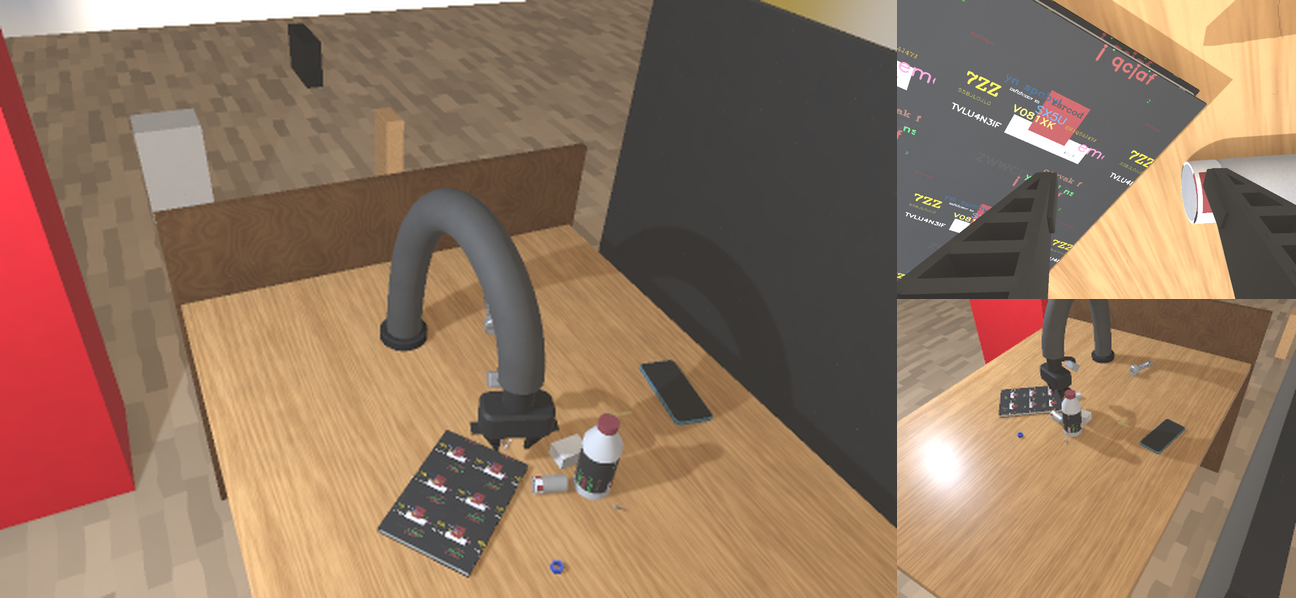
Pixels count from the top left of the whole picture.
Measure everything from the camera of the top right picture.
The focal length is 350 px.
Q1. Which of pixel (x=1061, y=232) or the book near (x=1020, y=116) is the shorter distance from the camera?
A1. The book near (x=1020, y=116) is nearer.

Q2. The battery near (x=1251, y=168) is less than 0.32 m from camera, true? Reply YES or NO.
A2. YES.

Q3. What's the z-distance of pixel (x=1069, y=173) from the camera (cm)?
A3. I'd say 14.0 cm.

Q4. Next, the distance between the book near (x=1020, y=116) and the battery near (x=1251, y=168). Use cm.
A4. 9.0 cm or so.

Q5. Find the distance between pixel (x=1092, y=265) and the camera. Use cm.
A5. Its depth is about 20.1 cm.

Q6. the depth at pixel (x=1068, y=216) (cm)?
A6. It's about 15.6 cm away.

